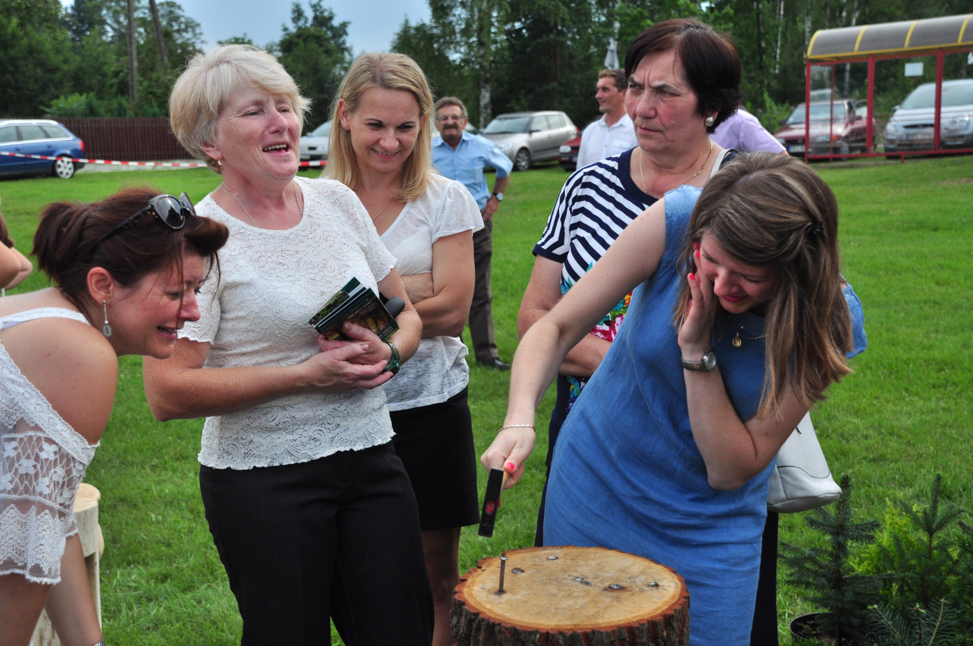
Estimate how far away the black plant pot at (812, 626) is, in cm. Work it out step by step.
Edges: (789, 629), (831, 629)
Actual size ≈ 16.0 cm
Size in pixels = 831 - 789 = 42 px
Focal length ≈ 860 px
Distance = focal length × actual size / size in pixels = 860 × 16.0 / 42 = 327.6 cm
